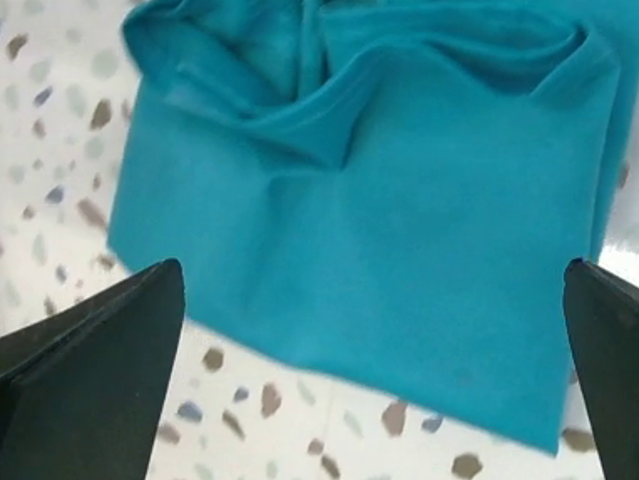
What's the z-distance of pixel x=201, y=380 from the camera? Roughly is fine.
=> approx. 38 cm
What's the z-distance of pixel x=154, y=204 from the camera? Roughly is fine.
=> approx. 32 cm
What's the z-distance of pixel x=91, y=352 from the camera? Roughly is fine.
=> approx. 11 cm
What's the z-distance of pixel x=628, y=49 from the camera? Roughly is fine.
=> approx. 22 cm
What's the z-distance of pixel x=17, y=91 from the camera? Roughly is fine.
=> approx. 39 cm
